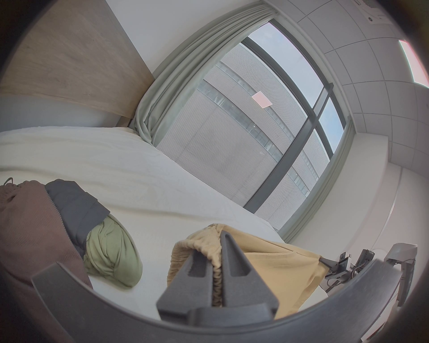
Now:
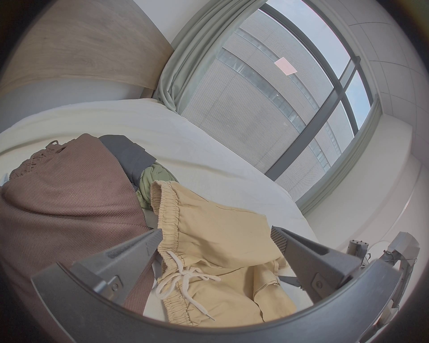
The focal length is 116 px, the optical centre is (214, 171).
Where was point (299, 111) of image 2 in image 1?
[275, 141]
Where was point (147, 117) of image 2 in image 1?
[116, 150]
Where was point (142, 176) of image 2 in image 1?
[88, 239]
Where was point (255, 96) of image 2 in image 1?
[232, 129]
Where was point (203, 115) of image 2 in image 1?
[180, 147]
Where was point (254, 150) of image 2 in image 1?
[233, 183]
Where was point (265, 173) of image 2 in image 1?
[244, 205]
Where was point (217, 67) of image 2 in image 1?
[195, 99]
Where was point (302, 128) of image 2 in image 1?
[279, 156]
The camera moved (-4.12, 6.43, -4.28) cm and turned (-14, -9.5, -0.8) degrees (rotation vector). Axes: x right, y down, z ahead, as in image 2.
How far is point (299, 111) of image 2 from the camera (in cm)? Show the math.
In image 1: (275, 141)
Lens distortion: too large to triangulate
Estimated depth ≈ 108.1 cm
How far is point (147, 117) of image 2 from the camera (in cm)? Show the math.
In image 1: (116, 150)
Lens distortion: too large to triangulate
Estimated depth ≈ 52.1 cm
